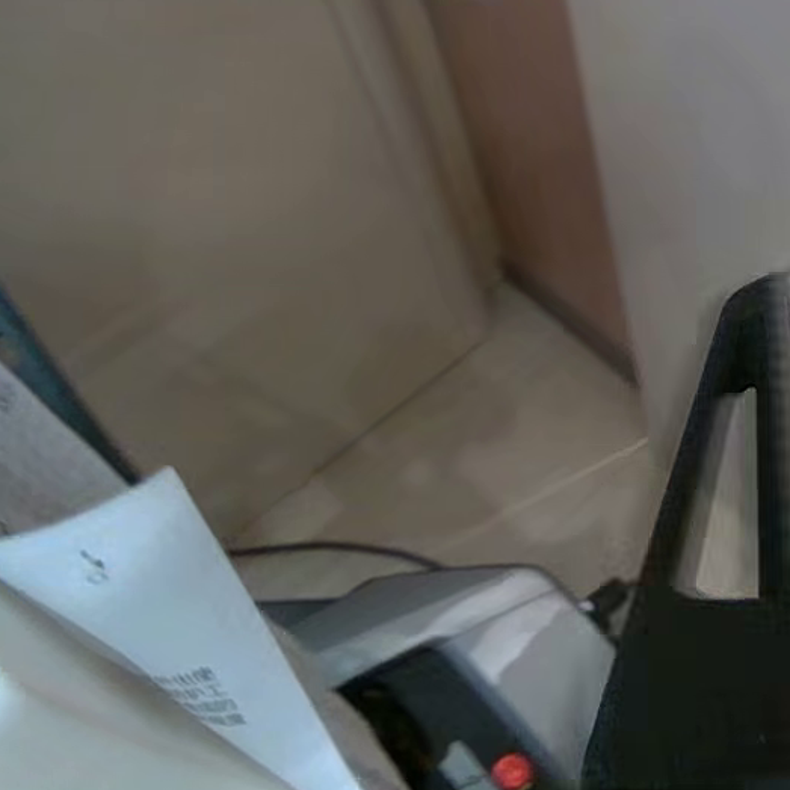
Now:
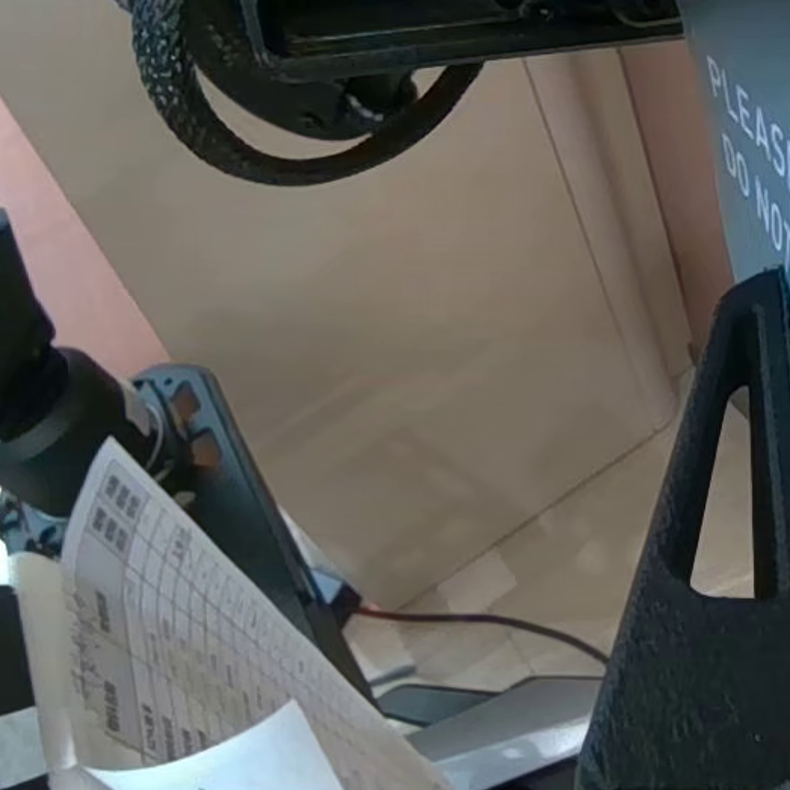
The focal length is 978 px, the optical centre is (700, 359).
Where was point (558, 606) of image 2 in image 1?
[388, 526]
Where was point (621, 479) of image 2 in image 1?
[443, 395]
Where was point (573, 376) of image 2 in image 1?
[384, 292]
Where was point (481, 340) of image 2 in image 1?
[284, 256]
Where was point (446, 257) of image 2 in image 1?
[239, 168]
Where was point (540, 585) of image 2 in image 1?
[367, 506]
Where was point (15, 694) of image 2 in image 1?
out of view
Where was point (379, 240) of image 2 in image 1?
[165, 150]
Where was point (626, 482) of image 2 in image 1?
[448, 398]
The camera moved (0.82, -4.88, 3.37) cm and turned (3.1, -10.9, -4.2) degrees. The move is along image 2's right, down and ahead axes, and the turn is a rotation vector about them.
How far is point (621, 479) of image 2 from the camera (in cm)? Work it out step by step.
Match in image 1: (443, 395)
Lens distortion: small
With the camera's turn undone = (443, 395) rotated by (-3.1, 10.9, 4.2) degrees = (630, 435)
Disparity in y = 435 - 479 = -44 px
Pixels from centre = 435 - 359 = 76 px
Depth = (focal length * move down - pixels from centre * move ahead) / disparity = (978 * (-4.88) - 76 * 3.37) / (-44) = (-4772.64 - 256.12) / (-44) = -5028.76 / (-44) = 114.3 cm
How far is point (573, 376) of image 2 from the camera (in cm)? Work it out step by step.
Match in image 1: (384, 292)
Lens distortion: small
With the camera's turn undone = (384, 292) rotated by (-3.1, 10.9, 4.2) degrees = (584, 331)
Disparity in y = 331 - 376 = -45 px
Pixels from centre = 331 - 359 = -28 px
Depth = (focal length * move down - pixels from centre * move ahead) / disparity = (978 * (-4.88) - (-28) * 3.37) / (-45) = (-4772.64 - (-94.36)) / (-45) = -4678.28 / (-45) = 104.0 cm
